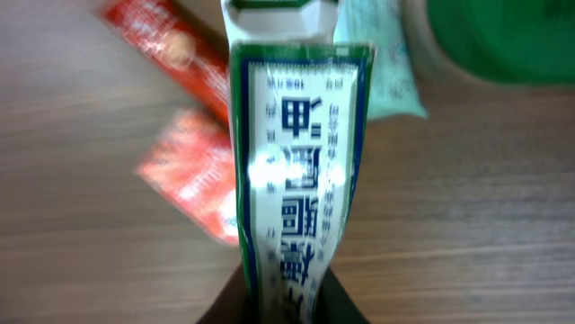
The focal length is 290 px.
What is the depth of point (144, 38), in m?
0.159
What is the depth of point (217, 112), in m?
0.168
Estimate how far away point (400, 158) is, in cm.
17.0
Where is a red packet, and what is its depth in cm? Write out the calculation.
Position in the image: (148, 25)
Opposite edges: (164, 68), (195, 30)
Apparent span = sqrt((195 - 164)^2 + (68 - 30)^2) = 49 px
Actual span ≈ 2.7 cm
Distance = focal length * actual span / apparent span = 290 * 2.7 / 49 = 16.0 cm
